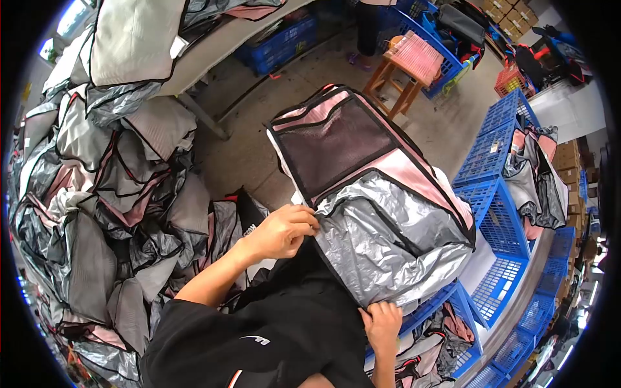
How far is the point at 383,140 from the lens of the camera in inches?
16.04

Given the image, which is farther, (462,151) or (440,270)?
(462,151)

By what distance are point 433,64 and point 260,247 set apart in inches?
38.61

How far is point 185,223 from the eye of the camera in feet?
2.529

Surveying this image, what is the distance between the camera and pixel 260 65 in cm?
114.6

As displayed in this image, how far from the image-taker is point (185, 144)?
66.0cm

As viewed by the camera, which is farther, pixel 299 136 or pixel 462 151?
pixel 462 151

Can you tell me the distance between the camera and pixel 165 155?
0.591 m

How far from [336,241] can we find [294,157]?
0.651 ft

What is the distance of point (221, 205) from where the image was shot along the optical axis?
1.021m

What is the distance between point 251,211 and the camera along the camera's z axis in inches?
42.25

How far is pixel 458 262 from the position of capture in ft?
1.143

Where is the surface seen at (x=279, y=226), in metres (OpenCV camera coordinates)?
(-0.056, 0.062, 0.348)

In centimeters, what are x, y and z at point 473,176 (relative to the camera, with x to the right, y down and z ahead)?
(103.7, -9.8, 93.7)

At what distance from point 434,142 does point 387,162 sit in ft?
3.560

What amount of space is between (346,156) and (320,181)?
79 mm

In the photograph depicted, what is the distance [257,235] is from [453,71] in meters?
1.438

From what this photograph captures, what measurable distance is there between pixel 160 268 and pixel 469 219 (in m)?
1.140

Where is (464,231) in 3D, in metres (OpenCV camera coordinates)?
(0.405, 0.103, 0.399)

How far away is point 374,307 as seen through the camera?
38.7 cm
